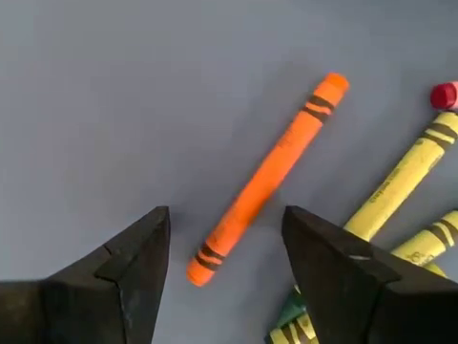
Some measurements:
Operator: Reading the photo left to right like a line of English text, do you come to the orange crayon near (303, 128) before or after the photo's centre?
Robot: After.
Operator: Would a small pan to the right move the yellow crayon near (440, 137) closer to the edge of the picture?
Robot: No.
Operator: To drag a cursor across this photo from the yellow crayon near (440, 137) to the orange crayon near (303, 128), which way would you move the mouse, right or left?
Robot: Left.
